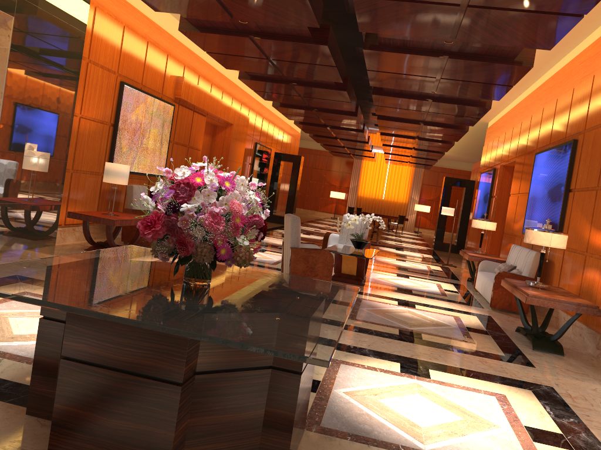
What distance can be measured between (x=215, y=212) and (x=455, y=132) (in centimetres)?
1131

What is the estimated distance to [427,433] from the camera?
305 centimetres

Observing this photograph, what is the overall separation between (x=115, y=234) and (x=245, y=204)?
5.81 meters

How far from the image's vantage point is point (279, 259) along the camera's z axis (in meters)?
9.34

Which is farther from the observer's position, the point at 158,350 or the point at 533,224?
the point at 533,224

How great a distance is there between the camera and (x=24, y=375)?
9.81 feet

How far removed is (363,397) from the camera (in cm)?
345

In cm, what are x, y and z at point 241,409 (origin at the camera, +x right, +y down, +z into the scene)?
(-26, 90, 227)

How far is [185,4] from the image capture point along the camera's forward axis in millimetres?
6206

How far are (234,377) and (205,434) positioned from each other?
0.84 feet

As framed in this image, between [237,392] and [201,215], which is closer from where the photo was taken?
[237,392]

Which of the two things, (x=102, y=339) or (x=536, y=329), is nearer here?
(x=102, y=339)

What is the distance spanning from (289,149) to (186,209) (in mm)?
19181

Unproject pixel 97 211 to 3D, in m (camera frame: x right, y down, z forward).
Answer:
(-2.95, 0.11, 7.55)

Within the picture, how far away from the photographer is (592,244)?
6.11 m

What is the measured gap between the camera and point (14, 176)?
628 centimetres

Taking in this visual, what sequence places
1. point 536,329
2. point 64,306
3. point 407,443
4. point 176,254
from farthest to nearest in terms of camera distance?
point 536,329 > point 407,443 > point 176,254 > point 64,306

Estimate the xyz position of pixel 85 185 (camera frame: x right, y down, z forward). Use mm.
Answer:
(-3236, -284, 7846)

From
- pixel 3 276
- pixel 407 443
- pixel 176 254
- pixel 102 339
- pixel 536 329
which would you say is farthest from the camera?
pixel 536 329

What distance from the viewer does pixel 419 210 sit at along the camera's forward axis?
27.7 metres

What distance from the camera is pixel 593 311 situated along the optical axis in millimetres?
5195

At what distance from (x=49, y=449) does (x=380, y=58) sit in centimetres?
632

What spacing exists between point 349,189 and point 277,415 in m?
27.2
